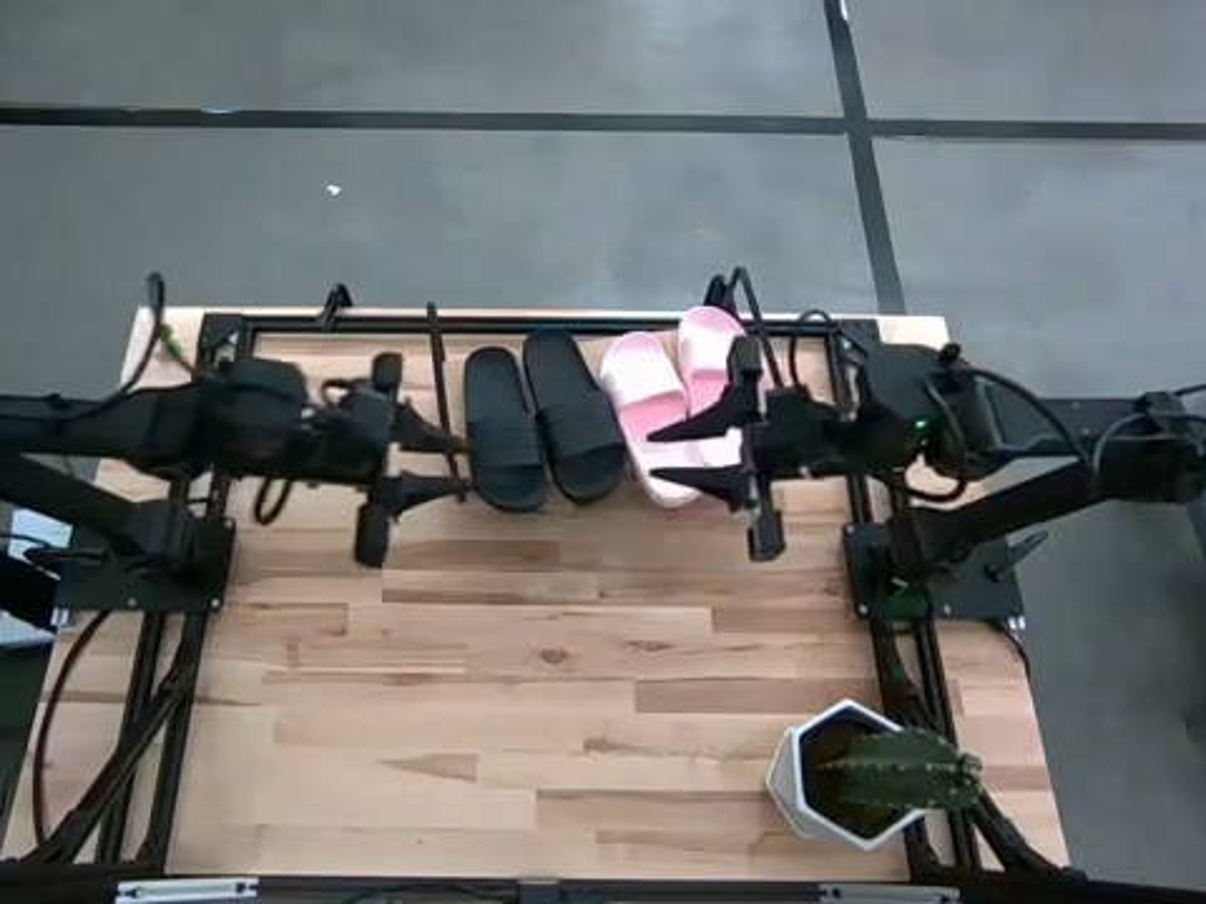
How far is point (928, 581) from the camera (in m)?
0.91
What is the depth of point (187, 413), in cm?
64.9
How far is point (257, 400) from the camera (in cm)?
58.6
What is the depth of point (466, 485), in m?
0.70
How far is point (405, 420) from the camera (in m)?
0.69
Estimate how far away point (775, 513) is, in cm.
60.6
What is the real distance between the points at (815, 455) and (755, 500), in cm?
7.4
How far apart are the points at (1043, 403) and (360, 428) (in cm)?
54.5
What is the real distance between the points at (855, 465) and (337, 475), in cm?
41.8
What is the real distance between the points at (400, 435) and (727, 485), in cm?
28.8
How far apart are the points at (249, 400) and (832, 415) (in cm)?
44.4
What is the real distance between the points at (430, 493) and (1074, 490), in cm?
62.2
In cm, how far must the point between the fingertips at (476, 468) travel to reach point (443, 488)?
4.1
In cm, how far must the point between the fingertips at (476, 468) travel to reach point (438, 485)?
4.4
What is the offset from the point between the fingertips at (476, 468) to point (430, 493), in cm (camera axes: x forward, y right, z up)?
-1.9, -3.8, -2.1
